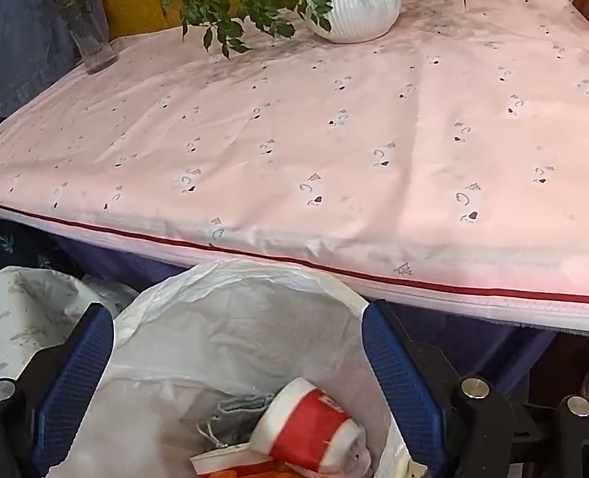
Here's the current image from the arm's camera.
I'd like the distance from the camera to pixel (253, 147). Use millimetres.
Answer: 398
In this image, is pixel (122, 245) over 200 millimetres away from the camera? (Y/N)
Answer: Y
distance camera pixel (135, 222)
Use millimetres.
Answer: 352
